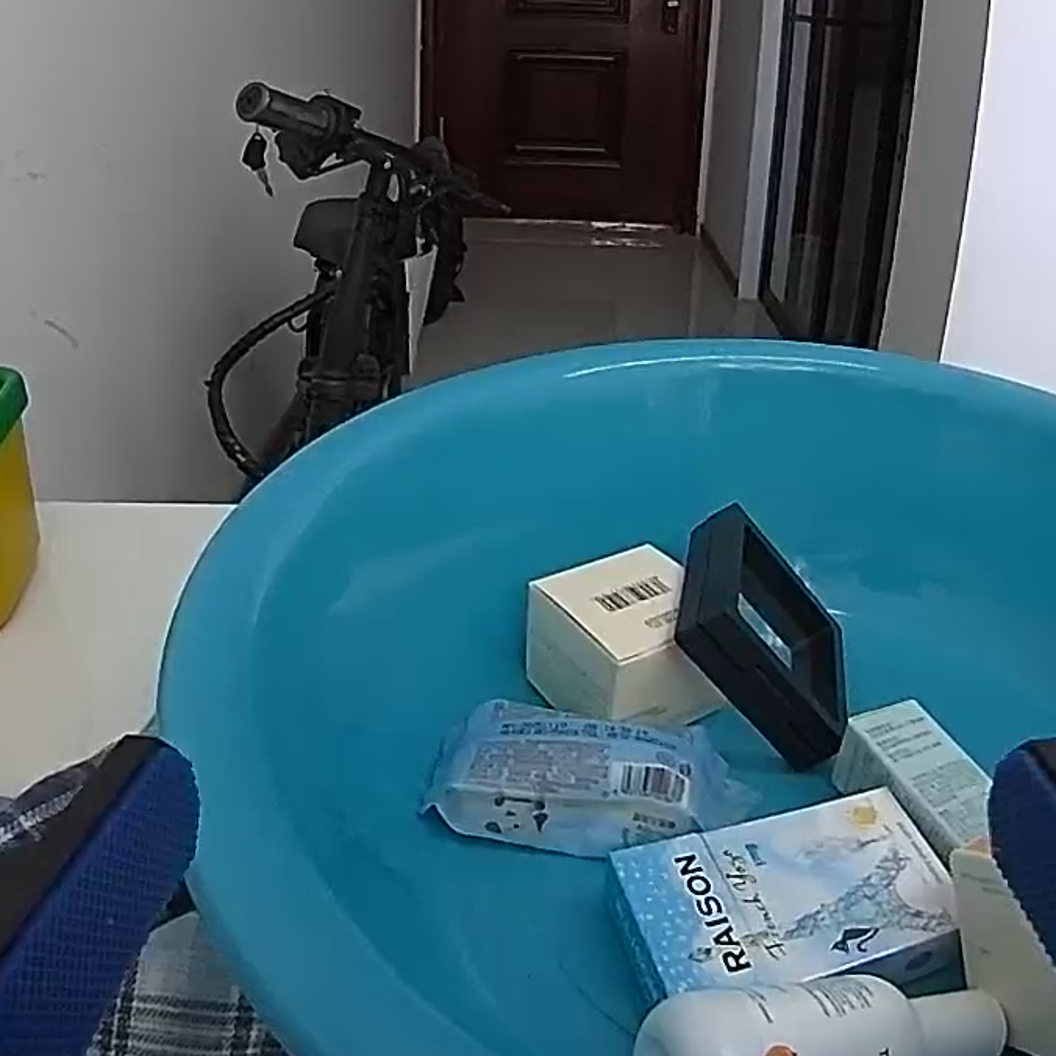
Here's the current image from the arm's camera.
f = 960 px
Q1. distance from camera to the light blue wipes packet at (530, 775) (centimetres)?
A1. The camera sees the light blue wipes packet at (530, 775) at a depth of 26.6 centimetres.

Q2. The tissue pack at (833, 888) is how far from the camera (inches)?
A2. The range from the camera to the tissue pack at (833, 888) is 9.2 inches.

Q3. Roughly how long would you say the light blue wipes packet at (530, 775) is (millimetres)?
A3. The real-world length of the light blue wipes packet at (530, 775) comes to approximately 95 millimetres.

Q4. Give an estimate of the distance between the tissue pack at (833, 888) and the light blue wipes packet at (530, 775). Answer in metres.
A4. The actual distance between the tissue pack at (833, 888) and the light blue wipes packet at (530, 775) is close to 0.092 metres.

